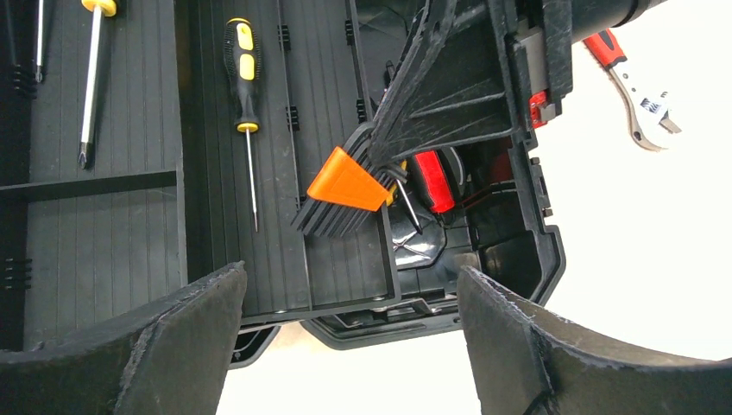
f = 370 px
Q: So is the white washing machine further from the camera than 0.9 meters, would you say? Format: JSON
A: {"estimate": null}
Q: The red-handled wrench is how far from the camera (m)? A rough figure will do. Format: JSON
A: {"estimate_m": 0.47}
